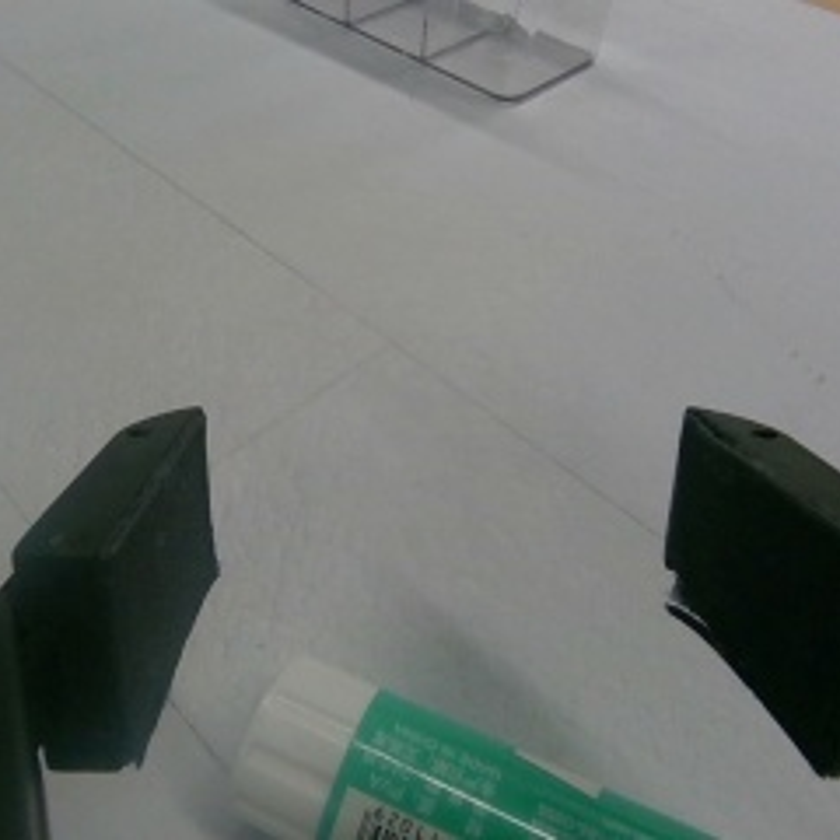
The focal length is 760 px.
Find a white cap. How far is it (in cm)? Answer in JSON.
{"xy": [299, 736], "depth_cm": 10.8}
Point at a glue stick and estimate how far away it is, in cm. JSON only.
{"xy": [362, 768], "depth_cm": 10.5}
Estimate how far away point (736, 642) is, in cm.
8.7
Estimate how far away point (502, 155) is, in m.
0.256
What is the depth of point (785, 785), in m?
0.133
